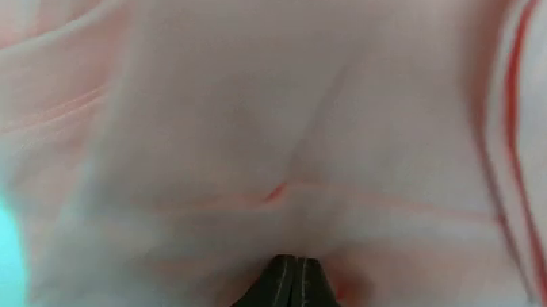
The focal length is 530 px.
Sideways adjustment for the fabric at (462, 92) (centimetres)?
4.1cm right, approximately.
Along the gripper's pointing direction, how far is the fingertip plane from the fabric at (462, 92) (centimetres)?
Close to 2.1cm.
